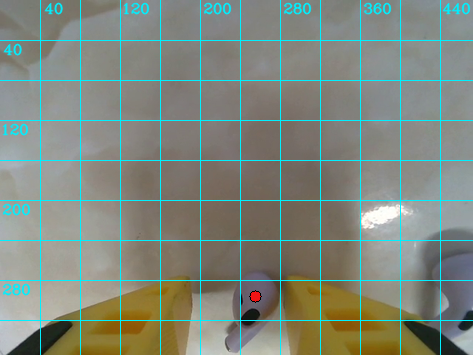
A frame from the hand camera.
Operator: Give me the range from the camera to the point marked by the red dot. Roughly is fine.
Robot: 8cm
